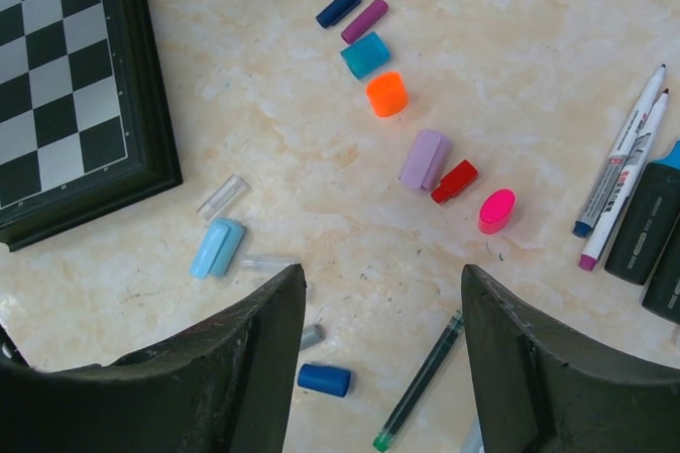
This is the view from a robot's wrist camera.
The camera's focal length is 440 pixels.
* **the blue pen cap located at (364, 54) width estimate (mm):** 31
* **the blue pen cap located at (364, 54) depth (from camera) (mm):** 324
